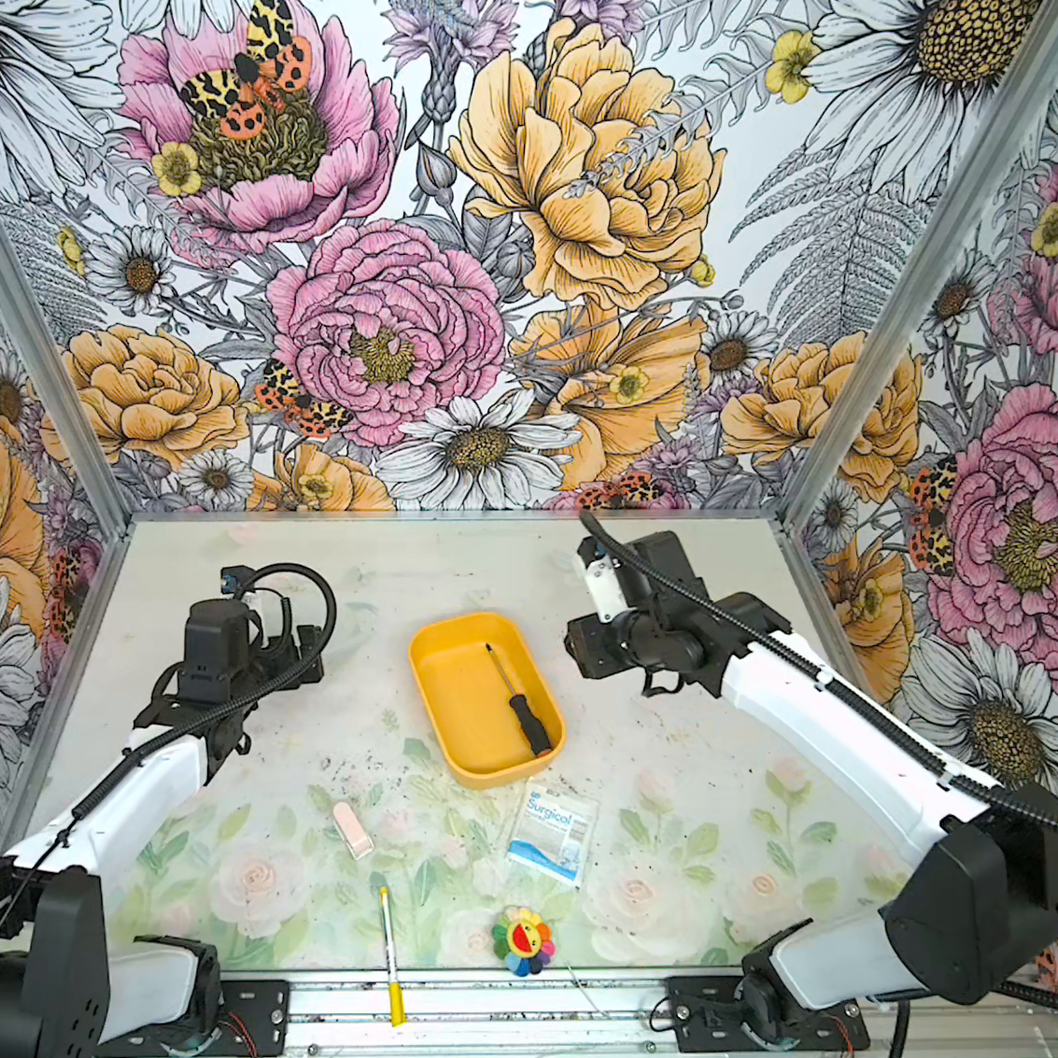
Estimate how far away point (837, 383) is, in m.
1.09
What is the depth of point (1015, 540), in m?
0.81
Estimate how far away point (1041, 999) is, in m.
0.45
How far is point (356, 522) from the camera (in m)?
1.25
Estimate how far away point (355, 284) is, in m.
0.96
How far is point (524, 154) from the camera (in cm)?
84.9
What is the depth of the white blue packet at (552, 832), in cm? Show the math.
Physical span: about 10.3 cm
Endpoints: (542, 872), (563, 791)
Span in pixels = sqrt((563 - 542)^2 + (872 - 791)^2) = 84 px
Focal length: about 710 px
Distance from the camera = focal length * physical span / span in pixels = 710 * 10.3 / 84 = 87.1 cm
